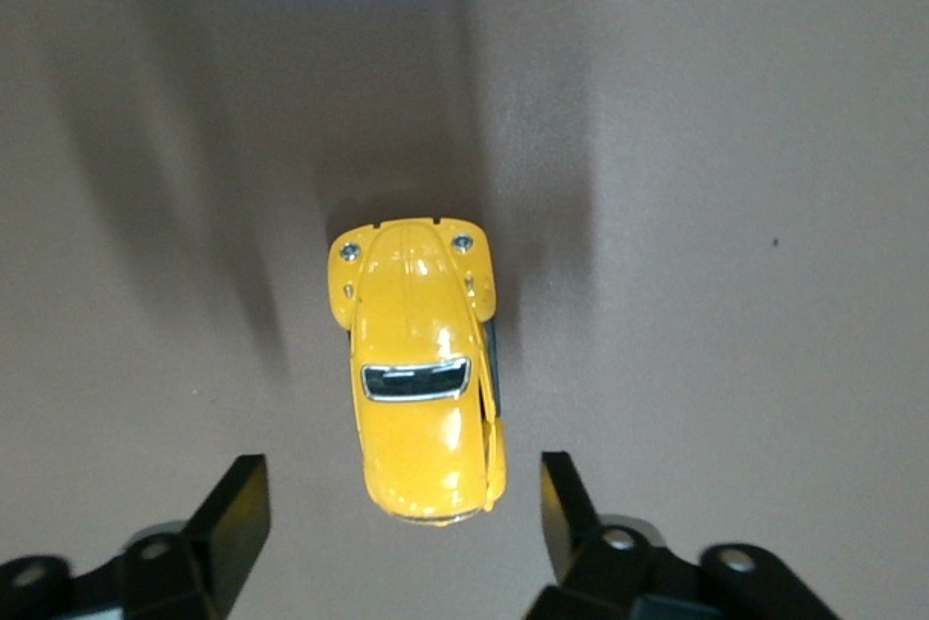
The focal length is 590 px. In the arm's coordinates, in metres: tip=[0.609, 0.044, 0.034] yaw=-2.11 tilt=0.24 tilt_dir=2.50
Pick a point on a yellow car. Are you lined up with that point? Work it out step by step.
Yellow car: at (412, 283)
Where the gripper would land: (405, 471)
Error right in the picture ≈ 0.004 m
Error up in the picture ≈ 0.057 m
Picture right, in the arm's axes = (cos(yaw), sin(yaw)) = (cos(-2.11), sin(-2.11)) = (-0.513, -0.858)
Picture up, in the arm's axes = (-sin(yaw), cos(yaw)) = (0.858, -0.513)
Move = error right × picture right + error up × picture up = 0.004 × (-0.513, -0.858) + 0.057 × (0.858, -0.513) = (0.047, -0.033) m
New position = tip + move = (0.609, 0.044) + (0.047, -0.033) = (0.656, 0.011) m
Length of the move = √(0.047² + (-0.033)²) = 0.057 m
Lined up (within 0.02 m)? 0.057 ≥ 0.02, so no
